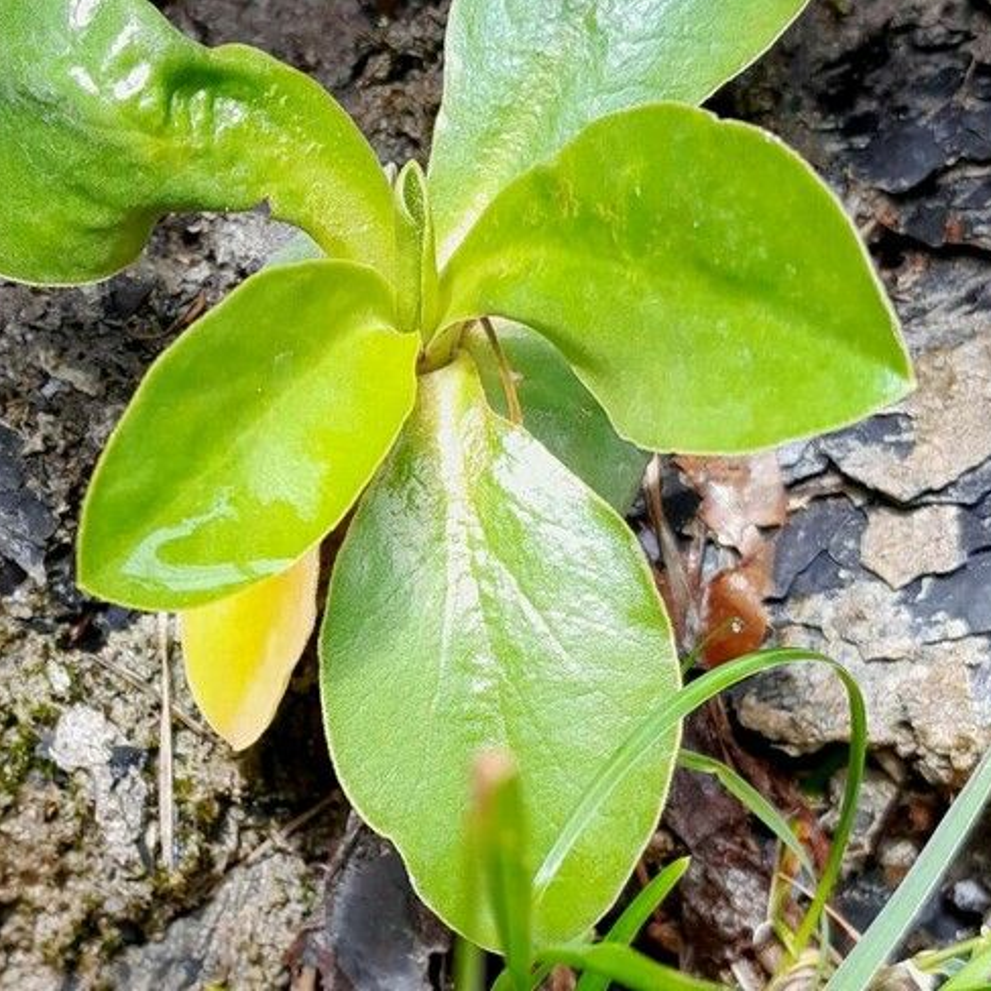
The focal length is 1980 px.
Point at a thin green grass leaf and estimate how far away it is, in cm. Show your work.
Position in the image: (680, 713)
Edges: (562, 827), (863, 729)
Size in the image = sqrt((863 - 562)^2 + (827 - 729)^2) = 317 px
True size ≈ 3.0 cm
Distance from the camera = focal length * true size / size in the image = 1980 * 3.0 / 317 = 18.7 cm
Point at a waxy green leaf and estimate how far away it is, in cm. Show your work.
Position in the image: (491, 652)
Edges: (450, 367), (540, 941)
Size in the image = sqrt((540 - 450)^2 + (941 - 367)^2) = 581 px
True size ≈ 5.8 cm
Distance from the camera = focal length * true size / size in the image = 1980 * 5.8 / 581 = 19.8 cm
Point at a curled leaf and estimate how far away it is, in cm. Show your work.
Position in the image: (247, 440)
Edges: (104, 595), (385, 285)
Size in the image = sqrt((385 - 104)^2 + (595 - 285)^2) = 418 px
True size ≈ 3.9 cm
Distance from the camera = focal length * true size / size in the image = 1980 * 3.9 / 418 = 18.5 cm
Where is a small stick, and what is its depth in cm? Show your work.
Position in the image: (165, 751)
Edges: (161, 613), (169, 871)
Size in the image = sqrt((169 - 161)^2 + (871 - 613)^2) = 258 px
True size ≈ 2.9 cm
Distance from the camera = focal length * true size / size in the image = 1980 * 2.9 / 258 = 22.3 cm
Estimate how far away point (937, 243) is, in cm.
23.6
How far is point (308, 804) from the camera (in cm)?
22.7
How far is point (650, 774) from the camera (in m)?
0.189
